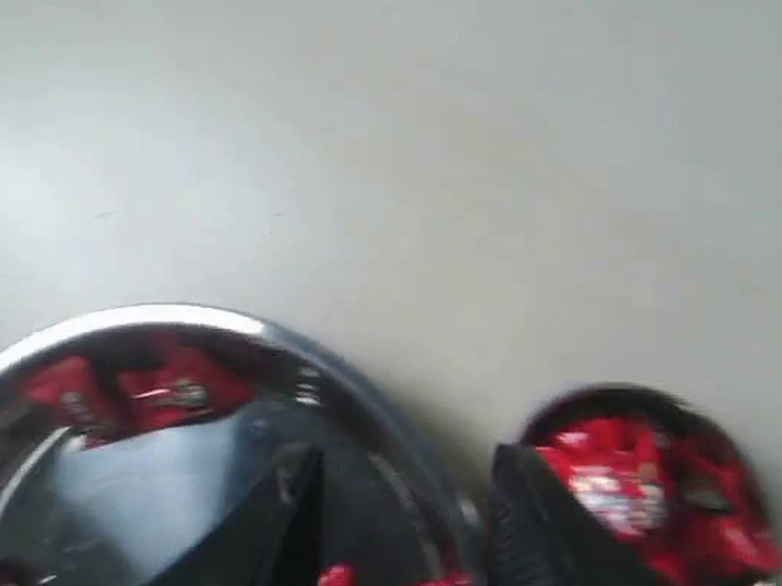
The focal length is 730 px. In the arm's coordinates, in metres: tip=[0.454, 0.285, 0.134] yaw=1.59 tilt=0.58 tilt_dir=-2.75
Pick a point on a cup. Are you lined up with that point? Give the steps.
Cup: pixel (640, 473)
Going straight down, the gripper lands at: (500, 463)
Gap right in the image: about 0.042 m
Gap up in the image: about 0.001 m
Image right, in the arm's axes = (cos(yaw), sin(yaw)) = (cos(1.59), sin(1.59)) = (-0.019, 1.000)
Image up, in the arm's axes = (-sin(yaw), cos(yaw)) = (-1.000, -0.019)
Move = gap right * image right + gap up * image up = 0.042 * (-0.019, 1.000) + 0.001 * (-1.000, -0.019) = (-0.002, 0.042) m
New position = tip + move = (0.454, 0.285) + (-0.002, 0.042) = (0.452, 0.327) m
Length of the move = sqrt((-0.002)^2 + 0.042^2) = 0.042 m
Lined up (within 0.02 m)? 0.042 >= 0.02, so no
